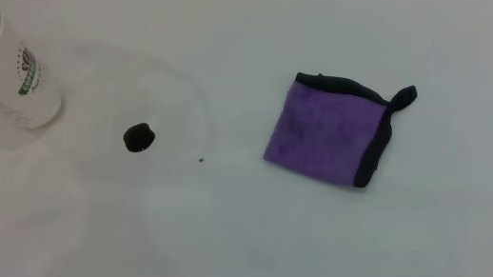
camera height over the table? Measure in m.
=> 0.478 m.
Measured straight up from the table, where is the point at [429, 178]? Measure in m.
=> 0.000 m.
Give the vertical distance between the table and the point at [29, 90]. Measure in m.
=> 0.047 m.
